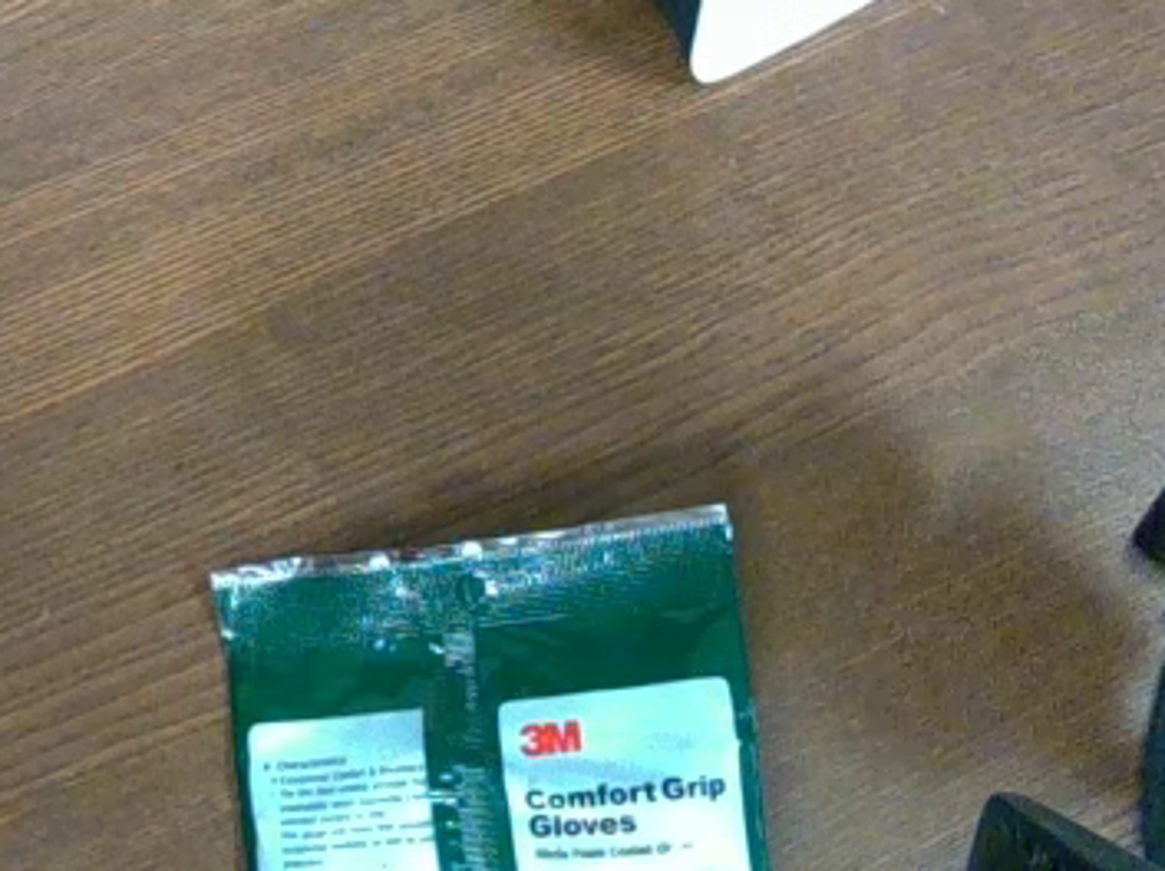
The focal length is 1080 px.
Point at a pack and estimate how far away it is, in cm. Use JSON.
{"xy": [496, 724], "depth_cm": 27.5}
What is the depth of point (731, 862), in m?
0.262
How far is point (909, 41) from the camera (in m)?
0.332
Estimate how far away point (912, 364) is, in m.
0.317
